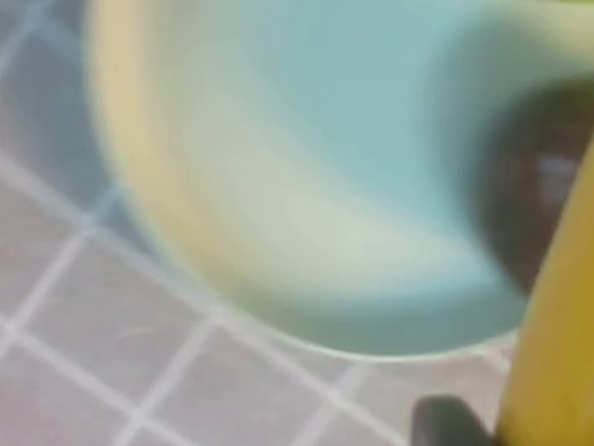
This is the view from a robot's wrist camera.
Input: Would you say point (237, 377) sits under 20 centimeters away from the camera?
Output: No
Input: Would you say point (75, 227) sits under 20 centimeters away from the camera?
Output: No
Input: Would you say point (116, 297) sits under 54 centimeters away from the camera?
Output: Yes
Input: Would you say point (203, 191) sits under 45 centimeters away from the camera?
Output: Yes
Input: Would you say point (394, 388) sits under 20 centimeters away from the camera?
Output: No
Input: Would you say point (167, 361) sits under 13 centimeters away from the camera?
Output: No
